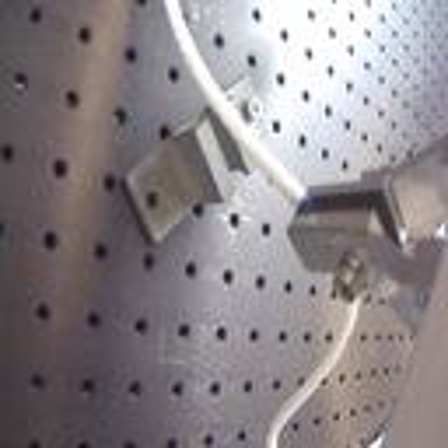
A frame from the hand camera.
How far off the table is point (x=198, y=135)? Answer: 0.029 metres
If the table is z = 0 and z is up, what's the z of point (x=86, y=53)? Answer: 0.000 metres
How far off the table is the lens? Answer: 0.170 metres
